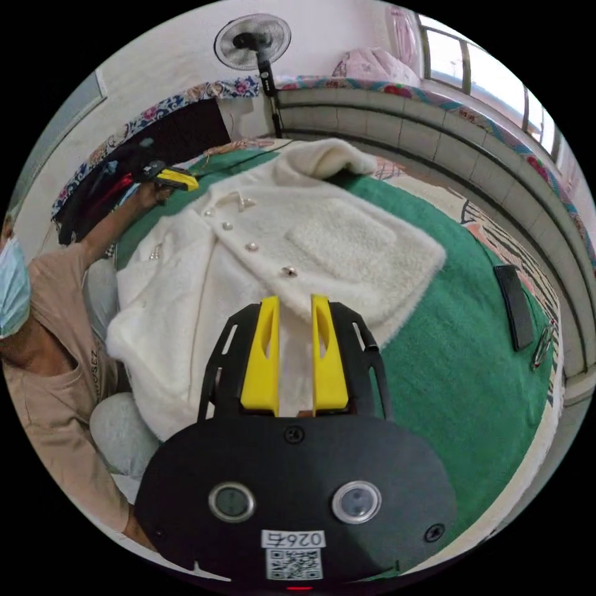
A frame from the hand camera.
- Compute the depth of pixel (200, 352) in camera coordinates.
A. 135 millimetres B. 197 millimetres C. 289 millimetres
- C
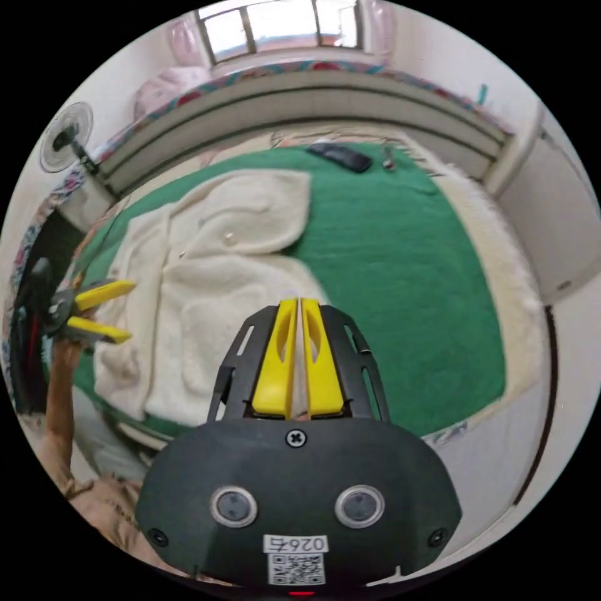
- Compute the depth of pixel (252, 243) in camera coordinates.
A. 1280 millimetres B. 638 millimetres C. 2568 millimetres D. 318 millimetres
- D
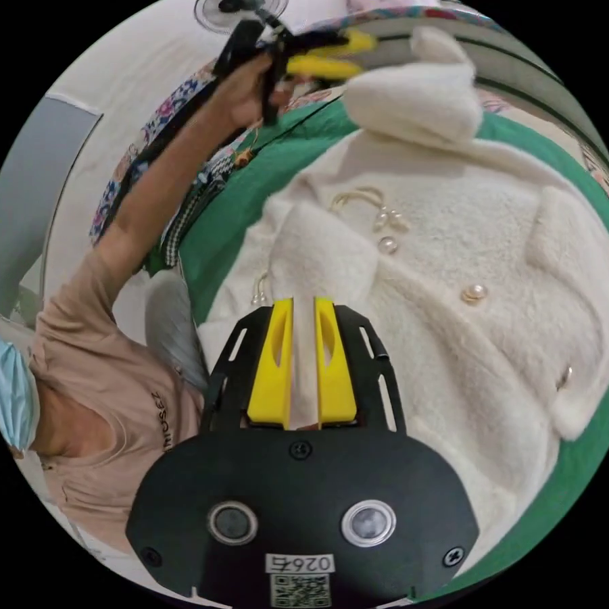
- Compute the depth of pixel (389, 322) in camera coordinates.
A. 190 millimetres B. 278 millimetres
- A
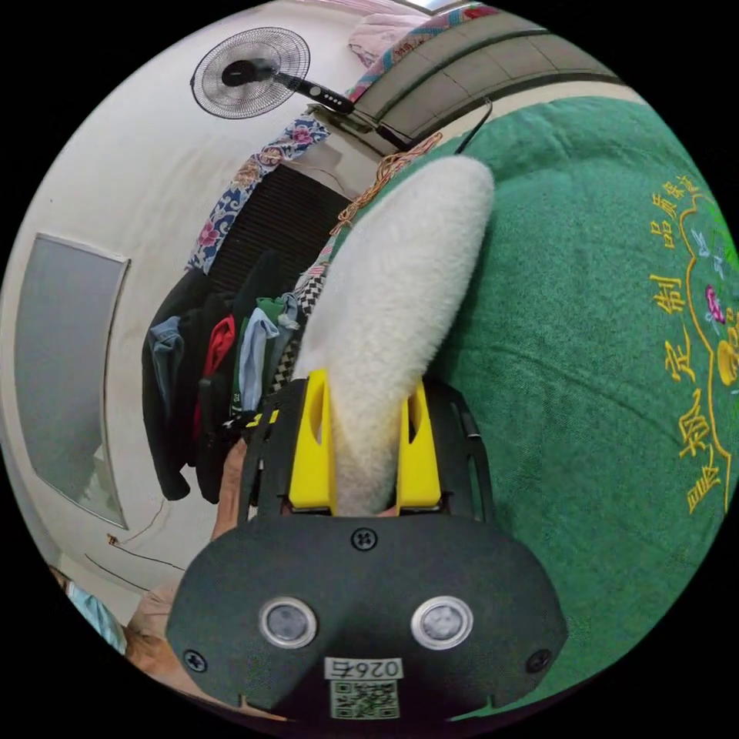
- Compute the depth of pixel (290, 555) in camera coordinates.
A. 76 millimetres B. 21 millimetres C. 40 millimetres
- C
